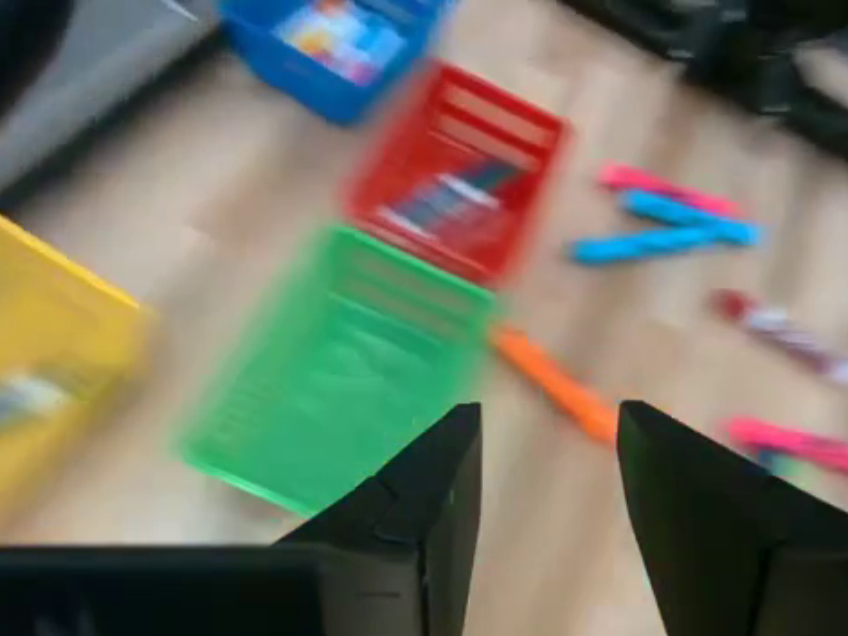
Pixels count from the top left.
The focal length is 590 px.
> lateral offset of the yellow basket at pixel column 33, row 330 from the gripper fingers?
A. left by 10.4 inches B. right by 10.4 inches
A
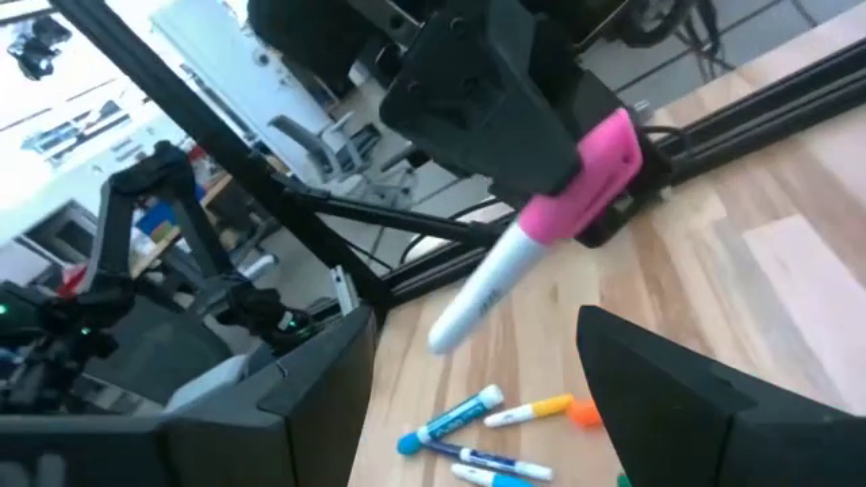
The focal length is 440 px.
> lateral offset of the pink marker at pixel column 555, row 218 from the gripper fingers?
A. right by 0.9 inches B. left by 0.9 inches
A
